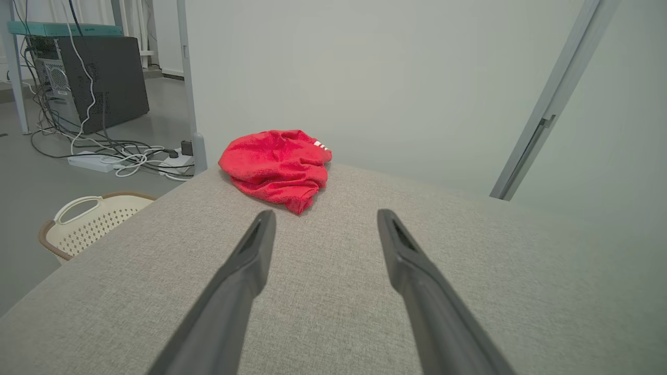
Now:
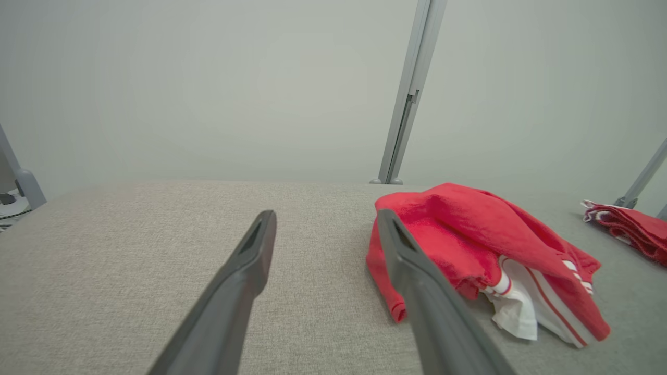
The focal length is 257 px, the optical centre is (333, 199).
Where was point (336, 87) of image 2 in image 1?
[468, 101]
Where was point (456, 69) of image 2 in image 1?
[605, 98]
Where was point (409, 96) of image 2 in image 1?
[543, 120]
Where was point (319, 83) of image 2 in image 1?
[452, 95]
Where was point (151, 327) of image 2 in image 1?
[331, 248]
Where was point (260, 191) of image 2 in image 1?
[393, 179]
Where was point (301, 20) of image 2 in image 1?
[449, 37]
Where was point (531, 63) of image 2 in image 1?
out of view
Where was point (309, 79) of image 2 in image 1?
[443, 91]
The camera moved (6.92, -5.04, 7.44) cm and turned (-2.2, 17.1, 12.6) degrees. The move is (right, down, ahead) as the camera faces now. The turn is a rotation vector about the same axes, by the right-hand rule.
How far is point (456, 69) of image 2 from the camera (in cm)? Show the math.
Same point in image 1: (605, 98)
Lens distortion: too large to triangulate
Depth by eye ≈ 66.0 cm
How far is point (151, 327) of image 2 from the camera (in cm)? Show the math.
Same point in image 1: (331, 248)
Lens distortion: small
Corrected for the turn = (331, 248) rotated by (2.2, -17.1, -12.6) degrees = (263, 248)
Disparity in x = 263 - 151 = 112 px
Pixels from centre = 263 - 333 = -70 px
Depth = (focal length · move right - pixels from centre · move ahead) / disparity = (257 · 6.92 - (-70) · 7.44) / 112 = (1778.44 - (-520.8)) / 112 = 2299.24 / 112 = 20.5 cm
